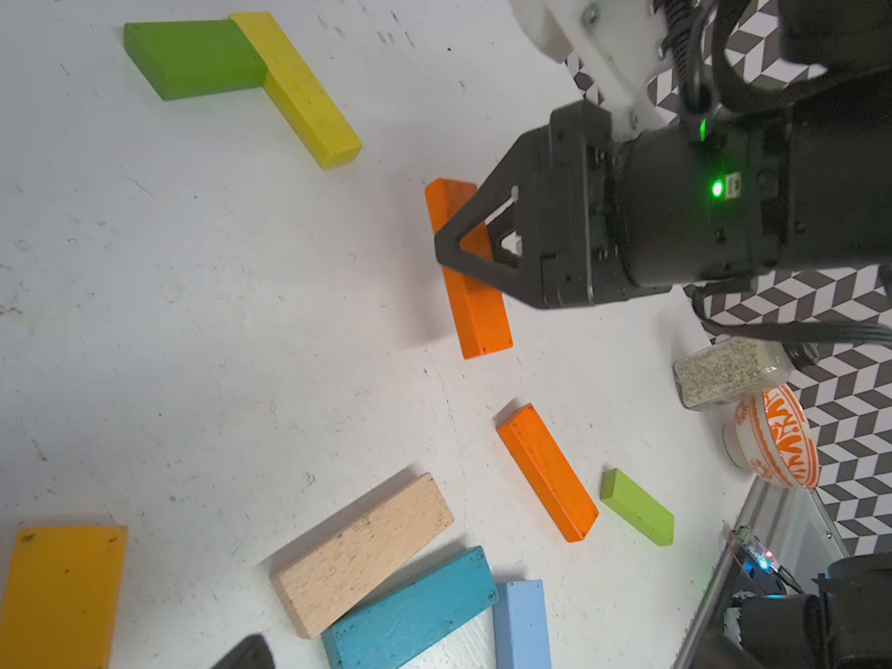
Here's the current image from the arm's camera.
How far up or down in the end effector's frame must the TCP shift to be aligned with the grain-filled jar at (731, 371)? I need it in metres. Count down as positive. 0.10
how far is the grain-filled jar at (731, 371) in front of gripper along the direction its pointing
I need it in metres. 0.32
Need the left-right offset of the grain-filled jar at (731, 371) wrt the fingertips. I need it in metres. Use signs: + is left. -0.25
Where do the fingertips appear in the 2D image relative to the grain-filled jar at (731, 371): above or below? below
